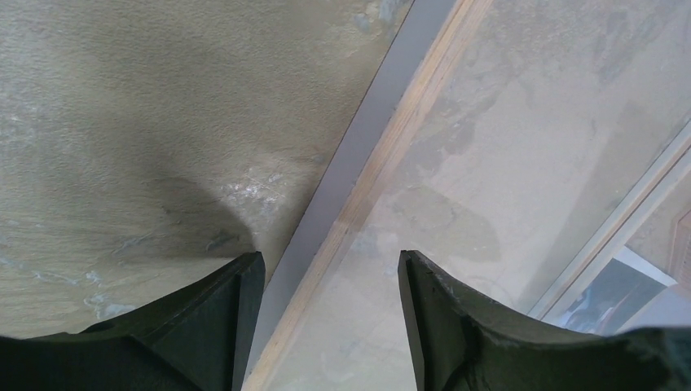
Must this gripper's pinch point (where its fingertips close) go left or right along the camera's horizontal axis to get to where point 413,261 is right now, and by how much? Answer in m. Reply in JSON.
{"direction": "right", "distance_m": 0.032}

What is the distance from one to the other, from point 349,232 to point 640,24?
0.20 meters

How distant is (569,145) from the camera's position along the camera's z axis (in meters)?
0.23

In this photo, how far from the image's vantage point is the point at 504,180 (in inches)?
8.46

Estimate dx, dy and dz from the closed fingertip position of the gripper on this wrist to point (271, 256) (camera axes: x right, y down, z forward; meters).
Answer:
(-0.028, 0.001, 0.011)

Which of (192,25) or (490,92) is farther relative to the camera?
(490,92)

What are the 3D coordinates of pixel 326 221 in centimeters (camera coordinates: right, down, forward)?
(-1.1, 1.0, 15.3)

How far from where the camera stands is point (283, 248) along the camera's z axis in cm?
16.0

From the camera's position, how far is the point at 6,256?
108 mm

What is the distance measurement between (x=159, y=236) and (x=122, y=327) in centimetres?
6.5

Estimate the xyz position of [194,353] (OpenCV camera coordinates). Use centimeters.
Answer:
(-3.7, 3.7, 8.3)

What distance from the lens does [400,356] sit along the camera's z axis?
279 millimetres

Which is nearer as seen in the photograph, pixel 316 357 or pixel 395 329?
pixel 316 357

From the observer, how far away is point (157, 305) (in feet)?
0.28

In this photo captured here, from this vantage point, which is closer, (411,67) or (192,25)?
(192,25)

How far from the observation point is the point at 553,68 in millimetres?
181

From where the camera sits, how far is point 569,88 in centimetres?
19.7

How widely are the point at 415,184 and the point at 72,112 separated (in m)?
0.14

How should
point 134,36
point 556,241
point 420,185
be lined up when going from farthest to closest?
point 556,241 > point 420,185 > point 134,36

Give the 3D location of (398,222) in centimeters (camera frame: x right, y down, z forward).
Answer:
(2.6, 1.3, 18.8)

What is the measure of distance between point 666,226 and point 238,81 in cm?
55.4

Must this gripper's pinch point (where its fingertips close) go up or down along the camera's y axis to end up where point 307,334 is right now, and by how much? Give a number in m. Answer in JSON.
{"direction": "down", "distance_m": 0.054}

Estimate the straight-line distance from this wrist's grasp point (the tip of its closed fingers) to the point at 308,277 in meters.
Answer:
0.02

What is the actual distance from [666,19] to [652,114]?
0.08m

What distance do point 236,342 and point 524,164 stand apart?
18.9cm

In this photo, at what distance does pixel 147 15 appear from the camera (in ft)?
0.31

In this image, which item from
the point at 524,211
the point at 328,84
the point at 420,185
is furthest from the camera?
the point at 524,211
